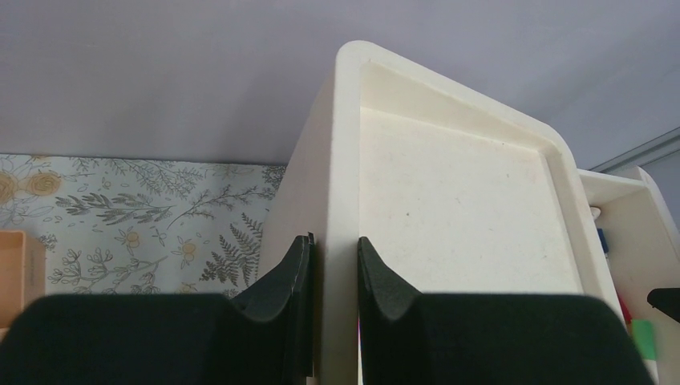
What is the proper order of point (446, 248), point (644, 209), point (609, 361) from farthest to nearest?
point (644, 209)
point (446, 248)
point (609, 361)

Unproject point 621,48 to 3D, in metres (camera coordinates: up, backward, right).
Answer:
(0.151, -0.348, 0.285)

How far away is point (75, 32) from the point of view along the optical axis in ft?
0.785

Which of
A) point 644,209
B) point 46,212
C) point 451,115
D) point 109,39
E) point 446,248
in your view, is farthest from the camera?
point 46,212

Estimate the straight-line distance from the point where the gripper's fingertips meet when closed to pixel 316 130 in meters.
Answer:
0.061

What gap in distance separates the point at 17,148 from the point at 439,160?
415 millimetres

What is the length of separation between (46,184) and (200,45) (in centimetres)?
24.2

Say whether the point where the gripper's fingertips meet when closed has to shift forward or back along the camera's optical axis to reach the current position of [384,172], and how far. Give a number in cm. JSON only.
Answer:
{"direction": "forward", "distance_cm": 4.9}

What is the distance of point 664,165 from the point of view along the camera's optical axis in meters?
0.582

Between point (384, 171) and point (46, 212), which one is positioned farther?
point (46, 212)

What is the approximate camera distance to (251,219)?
41.4cm

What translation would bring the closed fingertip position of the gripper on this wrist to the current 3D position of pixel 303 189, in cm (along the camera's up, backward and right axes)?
(2.2, -3.1, -1.8)

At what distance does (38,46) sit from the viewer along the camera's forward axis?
9.66 inches

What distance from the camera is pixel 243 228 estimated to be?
0.406 meters

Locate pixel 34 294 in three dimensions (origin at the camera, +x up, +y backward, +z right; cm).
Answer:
(-8.8, -30.4, -27.3)

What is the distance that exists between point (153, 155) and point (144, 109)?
8.8 cm

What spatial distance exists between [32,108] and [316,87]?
0.824 ft

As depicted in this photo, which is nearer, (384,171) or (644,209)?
(384,171)

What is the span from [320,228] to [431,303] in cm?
10.5

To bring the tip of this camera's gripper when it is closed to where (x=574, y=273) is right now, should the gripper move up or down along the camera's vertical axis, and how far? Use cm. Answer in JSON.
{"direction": "down", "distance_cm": 3.2}

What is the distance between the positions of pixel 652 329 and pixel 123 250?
499mm

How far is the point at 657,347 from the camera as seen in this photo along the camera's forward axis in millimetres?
287

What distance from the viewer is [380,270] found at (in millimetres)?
100

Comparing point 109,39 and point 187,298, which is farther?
point 109,39

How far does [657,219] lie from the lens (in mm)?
273

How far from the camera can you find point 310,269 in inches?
3.99

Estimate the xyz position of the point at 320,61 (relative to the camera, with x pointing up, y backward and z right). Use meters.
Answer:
(0.118, -0.300, -0.019)
